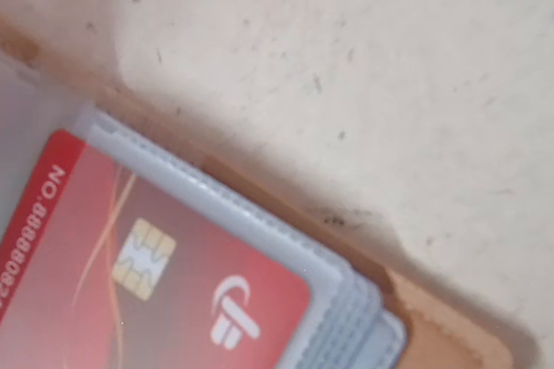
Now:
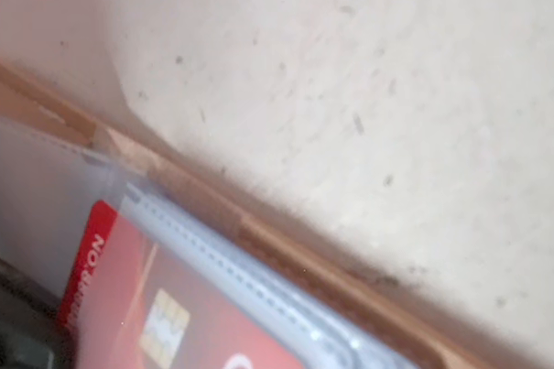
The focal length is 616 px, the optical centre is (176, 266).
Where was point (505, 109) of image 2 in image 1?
[446, 86]
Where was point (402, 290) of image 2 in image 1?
[346, 230]
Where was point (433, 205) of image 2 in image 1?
[380, 159]
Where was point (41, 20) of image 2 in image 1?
out of view
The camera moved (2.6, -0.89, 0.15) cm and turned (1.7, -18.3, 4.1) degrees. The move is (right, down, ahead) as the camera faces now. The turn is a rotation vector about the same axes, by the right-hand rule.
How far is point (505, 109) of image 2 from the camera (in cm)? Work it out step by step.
In image 1: (446, 86)
Lens distortion: small, but non-square pixels can throw off triangulation
Depth ~ 7.5 cm
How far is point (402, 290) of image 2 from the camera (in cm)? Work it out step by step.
In image 1: (346, 230)
Lens distortion: small
Without the rotation = (346, 230) rotated by (-1.7, 18.3, -4.1) degrees = (583, 222)
Shift in x = 583 - 402 = 181 px
Pixels from centre = 583 - 176 = 407 px
Depth = (focal length * move right - pixels from centre * move ahead) / shift = (616 * 2.6 - 407 * 0.15) / 181 = (1601.6 - 61.05) / 181 = 1540.55 / 181 = 8.5 cm
